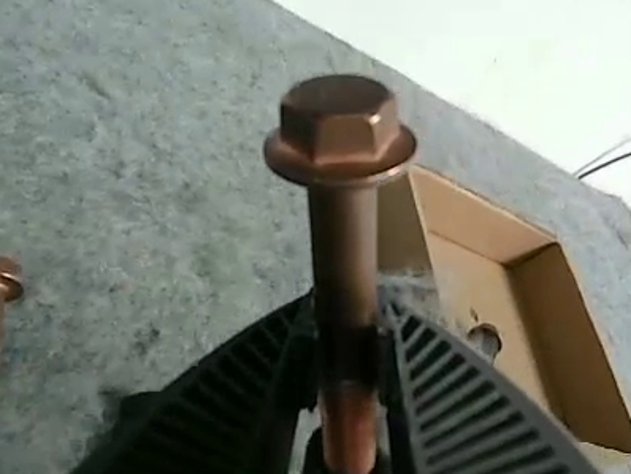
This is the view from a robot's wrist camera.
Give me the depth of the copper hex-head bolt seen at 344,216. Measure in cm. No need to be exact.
11 centimeters
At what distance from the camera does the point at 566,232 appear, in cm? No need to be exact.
71 centimeters
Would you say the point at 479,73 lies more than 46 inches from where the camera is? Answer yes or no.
no
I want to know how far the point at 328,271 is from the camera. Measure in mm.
115 millimeters
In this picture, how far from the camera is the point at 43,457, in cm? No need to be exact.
24 centimeters
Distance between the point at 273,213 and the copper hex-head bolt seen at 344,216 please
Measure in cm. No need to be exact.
29 centimeters
